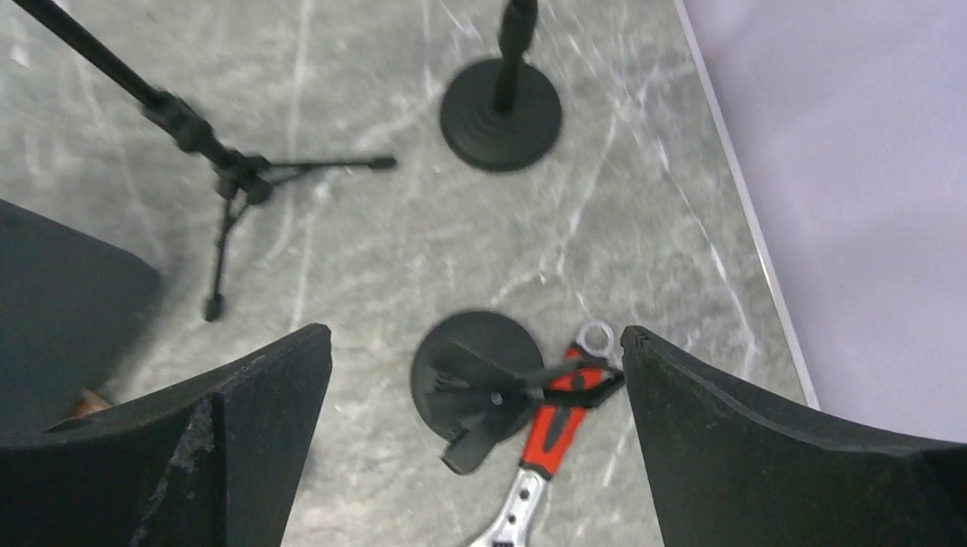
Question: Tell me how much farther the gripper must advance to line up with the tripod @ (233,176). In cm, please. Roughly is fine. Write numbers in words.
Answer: twenty centimetres

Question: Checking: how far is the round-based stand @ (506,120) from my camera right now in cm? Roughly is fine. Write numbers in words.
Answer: forty-four centimetres

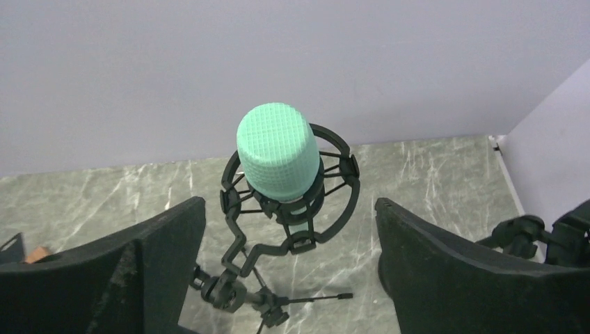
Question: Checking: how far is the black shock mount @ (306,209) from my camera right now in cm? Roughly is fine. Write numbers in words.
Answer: twenty centimetres

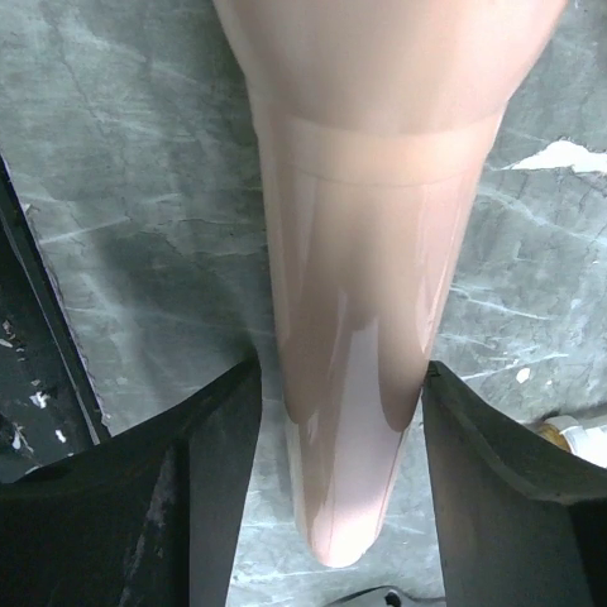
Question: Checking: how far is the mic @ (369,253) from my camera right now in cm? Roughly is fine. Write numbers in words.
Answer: ten centimetres

